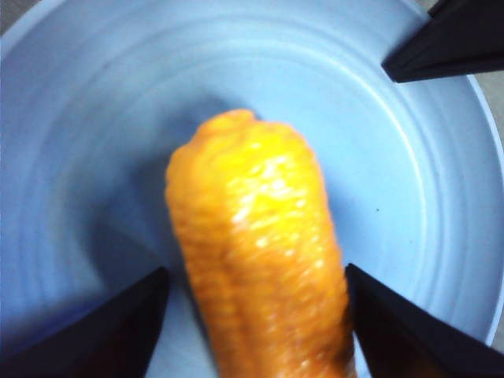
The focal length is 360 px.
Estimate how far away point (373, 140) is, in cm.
15.5
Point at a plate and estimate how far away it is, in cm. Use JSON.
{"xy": [394, 157], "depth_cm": 15.7}
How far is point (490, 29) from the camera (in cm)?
12.5
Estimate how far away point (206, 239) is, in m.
0.095
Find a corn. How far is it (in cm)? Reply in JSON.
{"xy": [252, 260], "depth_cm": 9.2}
